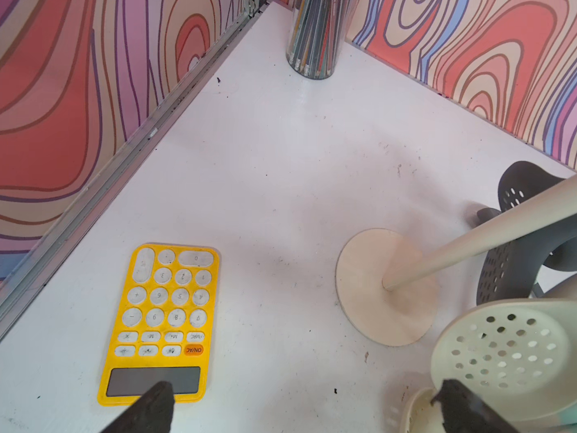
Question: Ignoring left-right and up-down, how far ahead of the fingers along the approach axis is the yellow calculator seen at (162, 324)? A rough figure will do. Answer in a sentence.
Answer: The forward distance from the fingertips along the approach axis to the yellow calculator seen at (162, 324) is 0.14 meters.

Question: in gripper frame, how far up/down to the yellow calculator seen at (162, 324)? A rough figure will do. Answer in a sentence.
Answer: The up/down move of the end effector in its own frame that lines it up with the yellow calculator seen at (162, 324) is 0.10 meters down.

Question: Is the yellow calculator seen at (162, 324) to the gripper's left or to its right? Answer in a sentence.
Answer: The lateral correction needed for the yellow calculator seen at (162, 324) is to the left.

